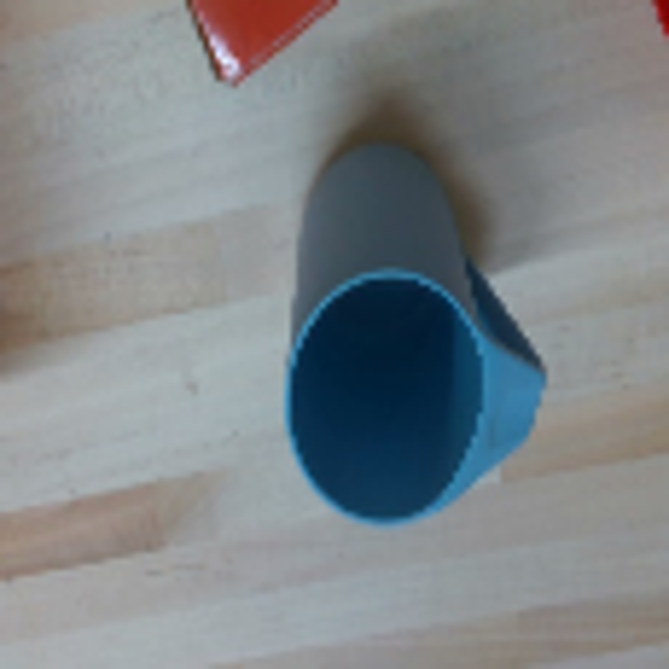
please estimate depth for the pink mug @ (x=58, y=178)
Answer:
I don't see the pink mug anywhere in the frame.
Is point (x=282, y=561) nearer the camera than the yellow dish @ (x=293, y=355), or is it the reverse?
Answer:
This photo doesn't show any yellow dish.
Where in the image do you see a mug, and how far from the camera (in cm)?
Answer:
(x=404, y=381), 36 centimetres
